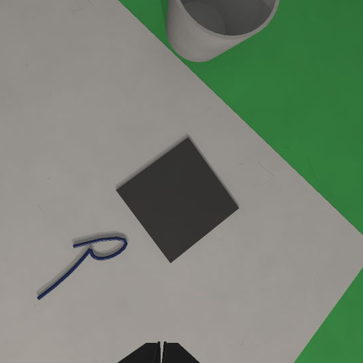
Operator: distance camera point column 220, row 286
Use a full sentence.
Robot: Point column 220, row 286 appears at a camera distance of 15.7in.
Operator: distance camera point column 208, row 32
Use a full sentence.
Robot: Point column 208, row 32 appears at a camera distance of 12.2in.
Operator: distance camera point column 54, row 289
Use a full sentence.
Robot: Point column 54, row 289 appears at a camera distance of 14.4in.
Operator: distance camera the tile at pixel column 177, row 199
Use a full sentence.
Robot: The tile at pixel column 177, row 199 appears at a camera distance of 15.4in.
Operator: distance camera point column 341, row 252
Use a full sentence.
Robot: Point column 341, row 252 appears at a camera distance of 16.9in.
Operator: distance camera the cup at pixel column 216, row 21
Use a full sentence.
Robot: The cup at pixel column 216, row 21 appears at a camera distance of 16.0in.
